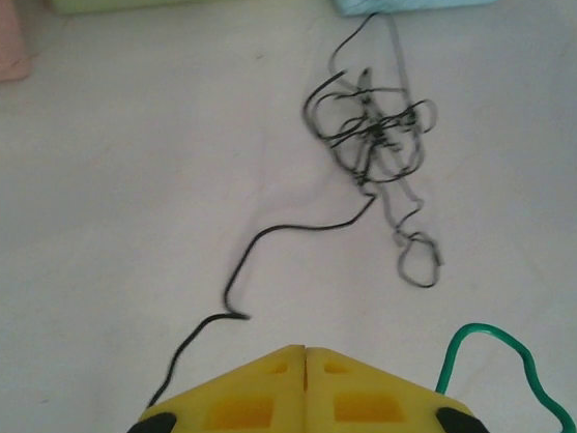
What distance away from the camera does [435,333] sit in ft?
0.929

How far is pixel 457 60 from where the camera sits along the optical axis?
36.4cm

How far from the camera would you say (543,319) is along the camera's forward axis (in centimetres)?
31.8

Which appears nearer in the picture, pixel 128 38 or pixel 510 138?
pixel 128 38

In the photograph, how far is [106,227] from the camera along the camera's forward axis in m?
0.232

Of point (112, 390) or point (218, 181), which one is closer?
point (112, 390)

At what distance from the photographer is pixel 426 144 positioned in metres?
0.326

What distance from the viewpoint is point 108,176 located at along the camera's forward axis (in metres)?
0.240

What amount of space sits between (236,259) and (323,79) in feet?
0.508

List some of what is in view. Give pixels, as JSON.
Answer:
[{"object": "green cable", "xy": [491, 330]}]

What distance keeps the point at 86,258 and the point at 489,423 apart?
0.284 m

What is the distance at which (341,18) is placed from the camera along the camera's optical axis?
1.089 ft

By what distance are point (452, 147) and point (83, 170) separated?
0.274 m

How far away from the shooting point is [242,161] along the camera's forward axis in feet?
0.886

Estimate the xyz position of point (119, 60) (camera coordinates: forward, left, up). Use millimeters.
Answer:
(261, 108, 99)

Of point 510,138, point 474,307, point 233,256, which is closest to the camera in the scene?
point 233,256

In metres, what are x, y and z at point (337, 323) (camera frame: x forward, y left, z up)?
(0.262, -0.031, -0.069)

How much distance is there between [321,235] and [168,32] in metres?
0.173
